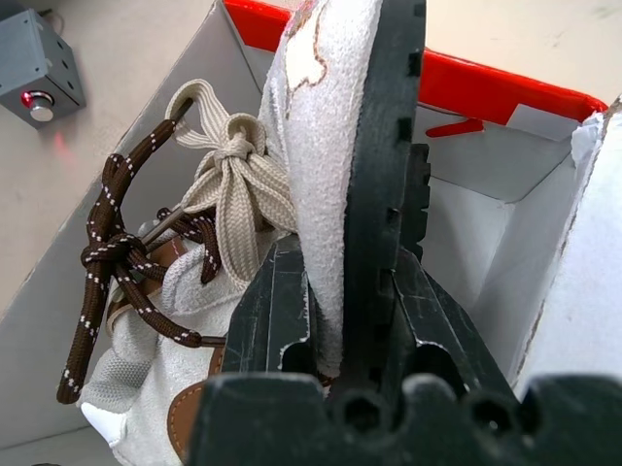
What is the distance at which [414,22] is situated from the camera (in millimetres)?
67

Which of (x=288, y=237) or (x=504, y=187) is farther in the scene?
(x=504, y=187)

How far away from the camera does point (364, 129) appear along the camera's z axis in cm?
6.5

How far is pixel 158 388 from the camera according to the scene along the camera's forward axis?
0.118 m

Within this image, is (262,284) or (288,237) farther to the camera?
(288,237)

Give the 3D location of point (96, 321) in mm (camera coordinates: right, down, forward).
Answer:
(-60, 26, 109)

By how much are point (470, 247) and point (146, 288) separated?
15.1 centimetres

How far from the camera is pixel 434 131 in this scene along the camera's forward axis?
0.552 feet

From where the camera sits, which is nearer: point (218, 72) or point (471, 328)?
point (471, 328)

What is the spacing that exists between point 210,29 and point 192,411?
0.489 ft

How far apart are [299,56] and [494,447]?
2.68 inches

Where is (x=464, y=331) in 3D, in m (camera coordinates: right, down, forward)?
(0.026, 0.017, 0.064)

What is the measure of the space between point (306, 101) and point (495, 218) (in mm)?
158

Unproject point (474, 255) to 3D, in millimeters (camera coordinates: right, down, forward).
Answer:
(83, 12, 189)

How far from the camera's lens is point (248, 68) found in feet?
0.642

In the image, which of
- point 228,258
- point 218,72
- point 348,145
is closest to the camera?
point 348,145

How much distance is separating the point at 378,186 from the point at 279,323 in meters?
0.028

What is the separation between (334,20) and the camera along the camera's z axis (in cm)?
6.7

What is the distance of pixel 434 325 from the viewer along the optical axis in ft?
0.210

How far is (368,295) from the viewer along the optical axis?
6.8cm

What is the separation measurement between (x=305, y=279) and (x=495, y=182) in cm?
14.8

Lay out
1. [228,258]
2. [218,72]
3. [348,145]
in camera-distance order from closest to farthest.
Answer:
1. [348,145]
2. [228,258]
3. [218,72]

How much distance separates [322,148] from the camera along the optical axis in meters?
0.066
